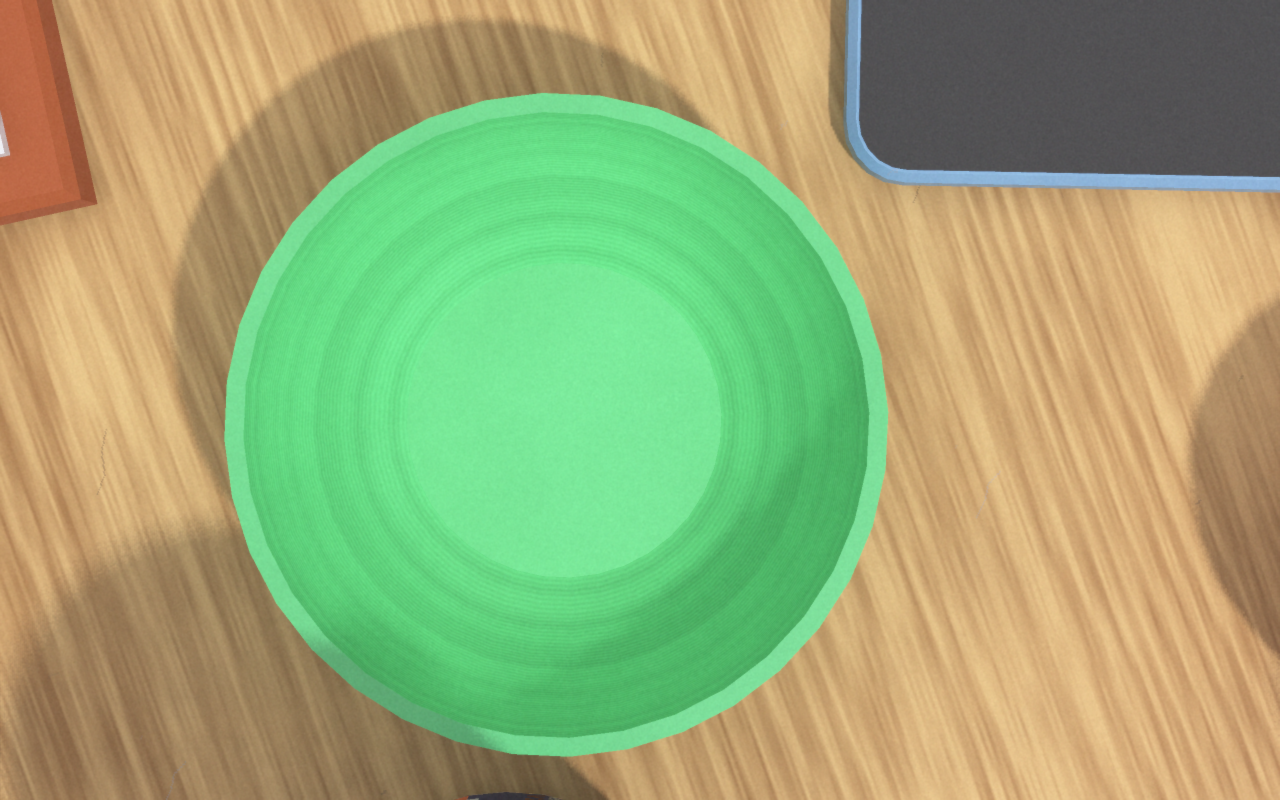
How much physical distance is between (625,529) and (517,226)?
5.6cm

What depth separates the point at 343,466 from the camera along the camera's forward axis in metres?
0.33

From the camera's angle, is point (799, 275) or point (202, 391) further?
point (202, 391)

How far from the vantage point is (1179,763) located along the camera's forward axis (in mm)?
341

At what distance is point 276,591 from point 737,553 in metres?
0.08

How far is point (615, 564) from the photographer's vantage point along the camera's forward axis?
0.34 metres

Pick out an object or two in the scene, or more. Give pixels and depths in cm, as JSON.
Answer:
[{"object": "bowl", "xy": [556, 424], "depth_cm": 33.6}]

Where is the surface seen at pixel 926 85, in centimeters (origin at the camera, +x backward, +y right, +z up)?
(-33.1, 4.9, 5.4)

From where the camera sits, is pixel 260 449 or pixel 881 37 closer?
pixel 260 449

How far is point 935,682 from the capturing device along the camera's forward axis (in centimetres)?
34.1

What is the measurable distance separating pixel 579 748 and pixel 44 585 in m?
0.10

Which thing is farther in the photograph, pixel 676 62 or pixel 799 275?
pixel 676 62

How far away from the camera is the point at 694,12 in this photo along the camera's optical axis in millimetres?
339

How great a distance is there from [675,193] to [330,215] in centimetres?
5.7

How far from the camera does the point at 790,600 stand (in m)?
0.31

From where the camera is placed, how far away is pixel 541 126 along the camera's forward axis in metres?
0.31

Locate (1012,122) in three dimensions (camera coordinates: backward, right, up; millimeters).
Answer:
(-331, 64, 48)

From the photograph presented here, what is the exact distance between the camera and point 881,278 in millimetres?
340
